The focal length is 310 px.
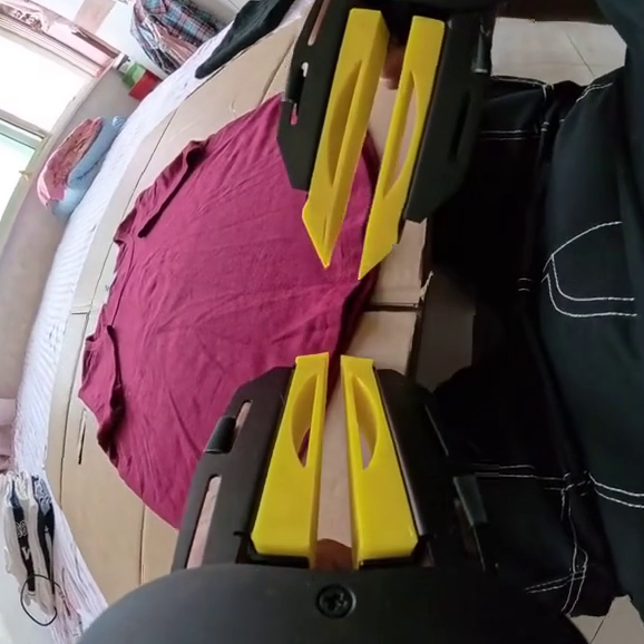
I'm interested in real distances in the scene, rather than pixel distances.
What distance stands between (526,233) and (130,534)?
0.835 meters

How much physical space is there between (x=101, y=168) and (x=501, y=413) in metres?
3.449

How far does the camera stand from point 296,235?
40.2 centimetres

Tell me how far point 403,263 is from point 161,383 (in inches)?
16.68

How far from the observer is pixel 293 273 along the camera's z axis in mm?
382

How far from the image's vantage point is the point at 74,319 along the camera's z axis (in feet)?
3.740

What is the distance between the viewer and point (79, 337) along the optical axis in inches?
39.47

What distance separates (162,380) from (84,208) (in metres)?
2.719

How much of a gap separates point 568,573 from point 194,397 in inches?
20.07

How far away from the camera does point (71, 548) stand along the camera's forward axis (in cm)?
72.3

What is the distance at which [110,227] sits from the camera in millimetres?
1151

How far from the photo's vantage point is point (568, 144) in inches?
10.32

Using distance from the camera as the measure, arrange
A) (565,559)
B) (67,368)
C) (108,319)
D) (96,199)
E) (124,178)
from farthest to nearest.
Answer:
(96,199) → (124,178) → (67,368) → (108,319) → (565,559)

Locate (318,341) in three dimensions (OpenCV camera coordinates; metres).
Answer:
(-0.004, 0.020, 0.326)

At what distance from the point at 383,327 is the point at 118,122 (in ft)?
12.823

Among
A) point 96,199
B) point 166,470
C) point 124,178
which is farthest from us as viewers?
point 96,199

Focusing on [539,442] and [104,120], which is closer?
[539,442]

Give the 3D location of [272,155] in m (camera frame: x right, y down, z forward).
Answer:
(-0.084, -0.286, 0.498)

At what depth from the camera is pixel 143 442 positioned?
470mm

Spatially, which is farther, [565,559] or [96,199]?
[96,199]

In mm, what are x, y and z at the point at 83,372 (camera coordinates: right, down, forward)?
(-743, 136, 798)

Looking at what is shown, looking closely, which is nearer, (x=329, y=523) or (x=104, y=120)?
(x=329, y=523)

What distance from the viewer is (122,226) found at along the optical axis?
89.7cm
